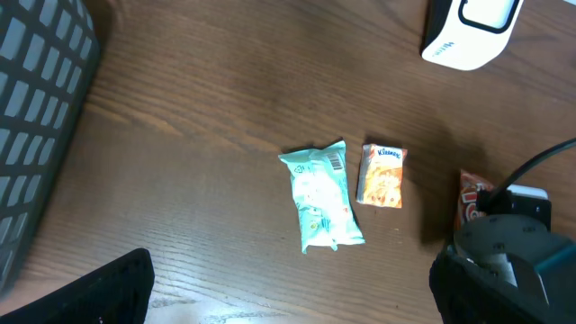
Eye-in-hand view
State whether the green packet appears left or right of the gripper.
Right
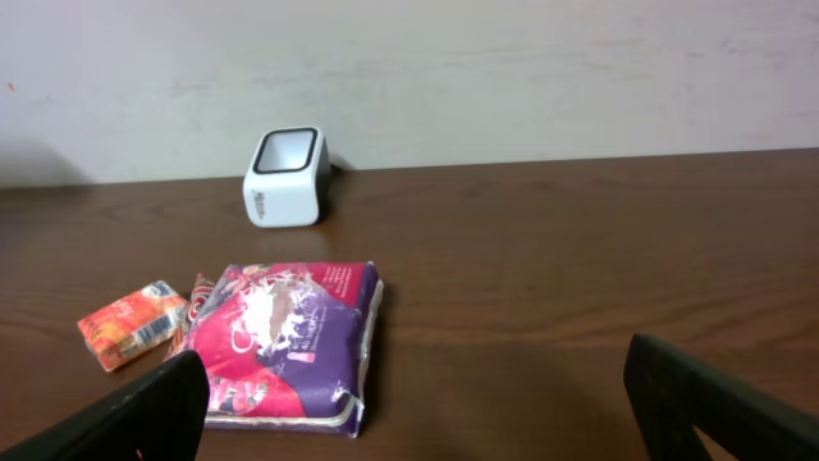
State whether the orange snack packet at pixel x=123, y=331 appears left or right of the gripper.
Left
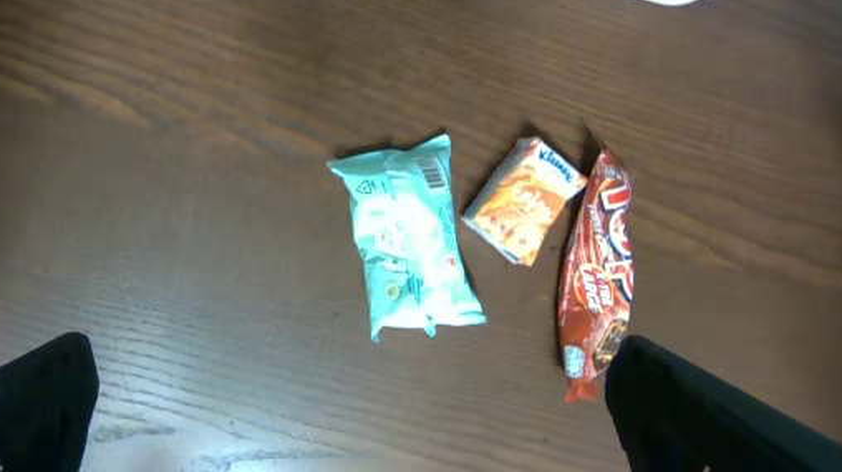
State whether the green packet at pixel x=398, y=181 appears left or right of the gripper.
Right
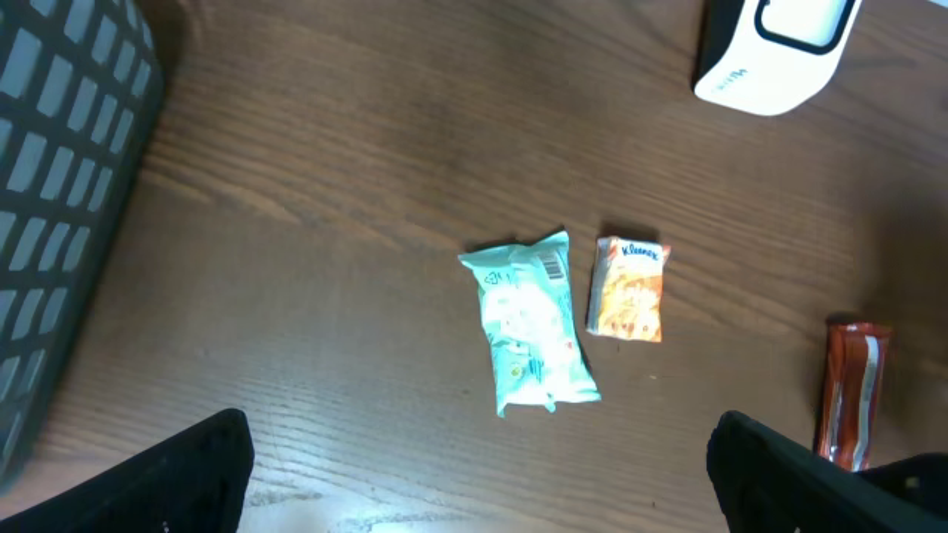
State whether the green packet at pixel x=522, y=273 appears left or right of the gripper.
Right
